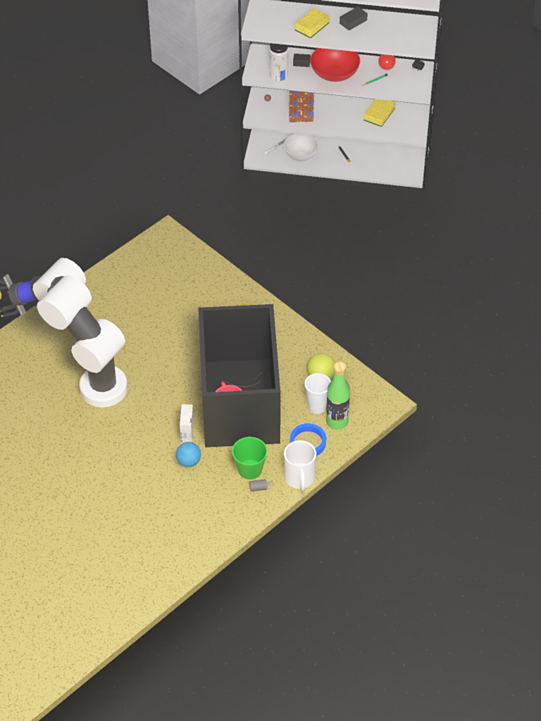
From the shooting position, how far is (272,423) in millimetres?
4413

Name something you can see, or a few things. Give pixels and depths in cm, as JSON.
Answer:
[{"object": "mug", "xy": [299, 465], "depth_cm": 443.5}, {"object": "ball", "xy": [188, 454], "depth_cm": 438.8}]

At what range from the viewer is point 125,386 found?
4.567 m

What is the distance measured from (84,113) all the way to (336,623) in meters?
2.359

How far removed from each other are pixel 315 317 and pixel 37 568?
1.746 meters

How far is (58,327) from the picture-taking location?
4404 mm

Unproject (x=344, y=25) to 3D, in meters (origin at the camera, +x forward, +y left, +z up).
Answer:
(5.684, -0.249, 1.124)

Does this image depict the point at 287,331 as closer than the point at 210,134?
Yes

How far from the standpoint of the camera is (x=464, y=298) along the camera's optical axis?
573.3cm

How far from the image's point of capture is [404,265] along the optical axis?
5.830 metres

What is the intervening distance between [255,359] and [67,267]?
57.7 cm

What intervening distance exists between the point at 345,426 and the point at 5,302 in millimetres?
1673

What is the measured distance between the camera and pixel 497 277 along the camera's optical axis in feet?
19.001

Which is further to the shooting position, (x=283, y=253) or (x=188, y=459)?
(x=283, y=253)

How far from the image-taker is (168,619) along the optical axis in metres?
4.945

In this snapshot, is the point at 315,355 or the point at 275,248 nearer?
the point at 315,355

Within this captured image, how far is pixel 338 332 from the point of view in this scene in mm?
5637

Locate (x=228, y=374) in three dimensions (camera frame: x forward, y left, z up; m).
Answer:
(4.631, 0.115, -0.038)
